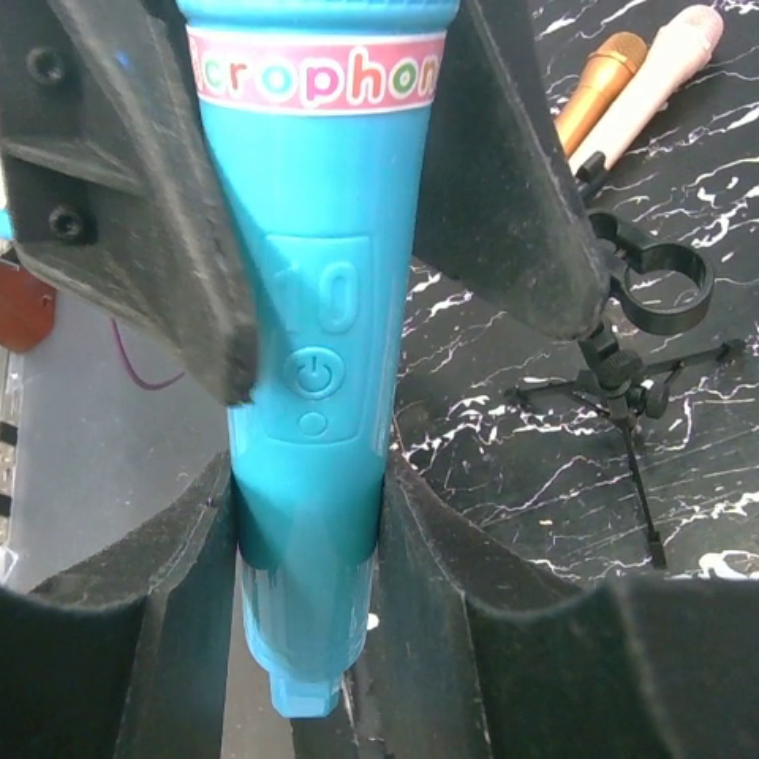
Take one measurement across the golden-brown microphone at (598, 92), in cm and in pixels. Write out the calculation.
Real span ≈ 3.6 cm
Edge pixels: (580, 78), (611, 103)
Span in the image = √((611 − 580)² + (103 − 78)²) = 40 px
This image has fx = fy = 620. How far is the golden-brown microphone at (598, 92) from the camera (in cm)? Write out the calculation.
Depth = focal length × real span / span in the image = 620 × 3.6 / 40 = 55.8 cm
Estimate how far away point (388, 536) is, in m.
0.131
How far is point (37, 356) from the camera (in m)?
0.927
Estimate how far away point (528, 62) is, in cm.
11.8
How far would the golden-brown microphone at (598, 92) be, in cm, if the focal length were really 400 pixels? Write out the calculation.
Depth = focal length × real span / span in the image = 400 × 3.6 / 40 = 36.0 cm
